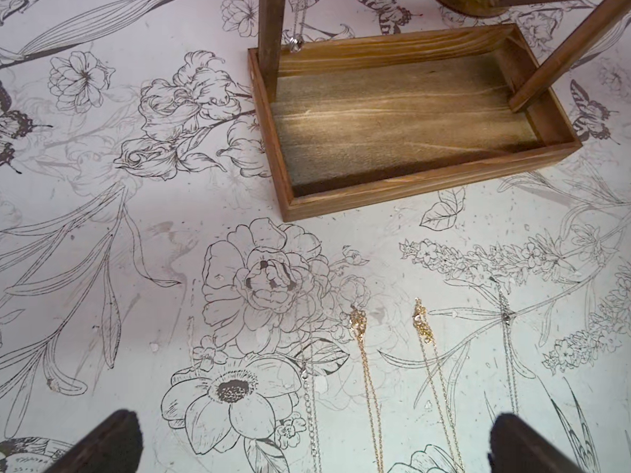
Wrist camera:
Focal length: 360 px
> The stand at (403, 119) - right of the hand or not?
Yes.
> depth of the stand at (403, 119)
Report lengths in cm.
37.2 cm.
